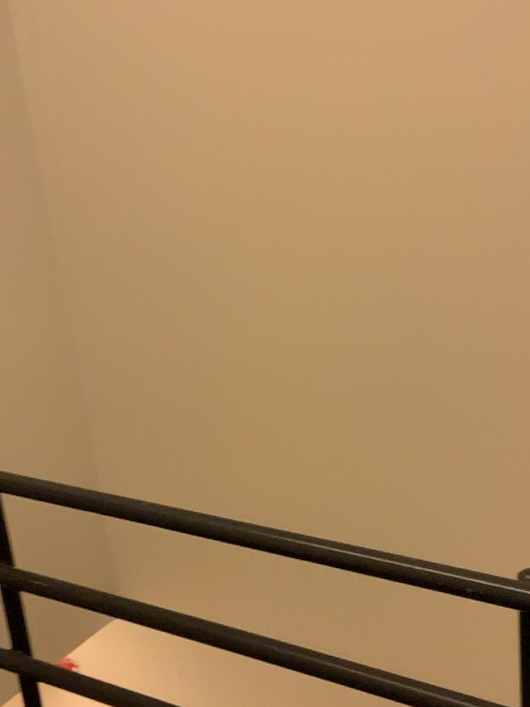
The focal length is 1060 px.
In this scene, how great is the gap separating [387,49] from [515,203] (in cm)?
46

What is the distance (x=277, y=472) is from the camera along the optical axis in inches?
118

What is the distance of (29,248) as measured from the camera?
3.16m

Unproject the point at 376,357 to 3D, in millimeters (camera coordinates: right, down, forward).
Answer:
(287, 11, 2703)

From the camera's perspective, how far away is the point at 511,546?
104 inches

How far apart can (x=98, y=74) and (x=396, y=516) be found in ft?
4.73

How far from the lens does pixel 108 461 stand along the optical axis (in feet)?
10.9

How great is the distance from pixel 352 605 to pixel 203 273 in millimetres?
1054

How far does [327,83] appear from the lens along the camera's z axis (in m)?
2.53

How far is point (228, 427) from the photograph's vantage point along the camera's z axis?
305 centimetres

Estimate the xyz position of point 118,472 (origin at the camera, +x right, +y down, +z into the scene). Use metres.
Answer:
(-0.46, 0.37, 3.31)

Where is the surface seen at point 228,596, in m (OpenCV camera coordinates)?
(-0.12, 0.76, 3.27)

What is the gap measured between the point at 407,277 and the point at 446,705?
141 centimetres

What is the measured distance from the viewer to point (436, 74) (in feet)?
7.77

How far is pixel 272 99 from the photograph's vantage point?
263cm

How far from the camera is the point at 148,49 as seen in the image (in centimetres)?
279
